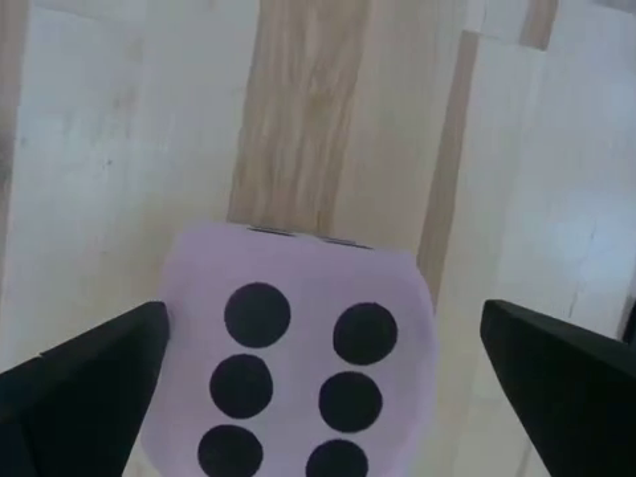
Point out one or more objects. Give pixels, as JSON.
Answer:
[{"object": "pink die", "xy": [296, 371]}]

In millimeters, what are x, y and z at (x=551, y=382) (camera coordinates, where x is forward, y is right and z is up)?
(86, 46, -28)

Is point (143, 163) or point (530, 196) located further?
point (530, 196)

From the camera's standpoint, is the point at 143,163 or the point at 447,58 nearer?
the point at 143,163

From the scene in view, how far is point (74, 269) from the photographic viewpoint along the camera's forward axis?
0.171 m

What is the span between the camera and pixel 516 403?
98 millimetres

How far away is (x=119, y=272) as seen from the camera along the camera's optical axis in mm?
175

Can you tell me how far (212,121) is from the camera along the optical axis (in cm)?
17.6

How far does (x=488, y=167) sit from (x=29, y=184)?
19.9cm

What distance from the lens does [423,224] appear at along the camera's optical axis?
0.203 meters

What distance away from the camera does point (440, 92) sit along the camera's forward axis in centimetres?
19.6

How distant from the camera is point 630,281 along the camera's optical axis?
0.766ft

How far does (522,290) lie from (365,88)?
0.415 feet

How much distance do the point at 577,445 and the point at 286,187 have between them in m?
0.136

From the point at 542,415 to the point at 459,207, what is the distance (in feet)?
0.423

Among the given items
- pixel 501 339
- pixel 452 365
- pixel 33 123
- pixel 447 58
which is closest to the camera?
pixel 501 339

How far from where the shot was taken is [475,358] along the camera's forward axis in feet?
0.718

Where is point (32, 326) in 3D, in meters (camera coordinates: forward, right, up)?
(0.170, -0.119, -0.037)
